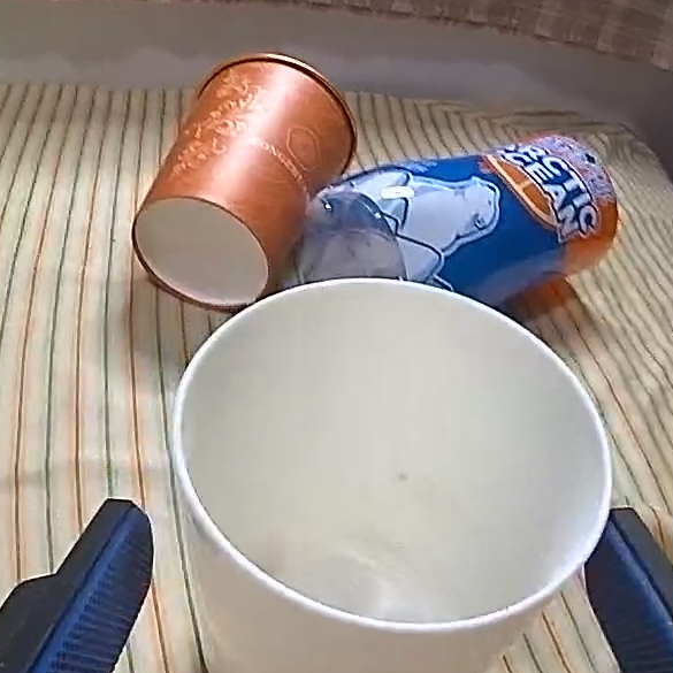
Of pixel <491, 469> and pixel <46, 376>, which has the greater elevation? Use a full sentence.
The one that's higher is pixel <491, 469>.
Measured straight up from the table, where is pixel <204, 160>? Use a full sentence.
Pixel <204, 160> is 2.1 inches above the table.
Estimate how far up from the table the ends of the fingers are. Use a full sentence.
To bring its tips level with the table, the hand must descend 2.8 inches.
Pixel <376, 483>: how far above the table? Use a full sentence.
Pixel <376, 483> is 1.8 inches above the table.
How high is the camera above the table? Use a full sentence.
The lens's height over the table is 7.2 inches.
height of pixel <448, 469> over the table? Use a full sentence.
Measured up from the table, pixel <448, 469> is at 2.3 inches.
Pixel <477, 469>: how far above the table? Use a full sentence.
Measured up from the table, pixel <477, 469> is at 2.5 inches.
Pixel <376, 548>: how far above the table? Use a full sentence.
Pixel <376, 548> is 1.0 inches above the table.
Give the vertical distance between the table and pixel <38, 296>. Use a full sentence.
Pixel <38, 296> is 0.0 inches above the table.
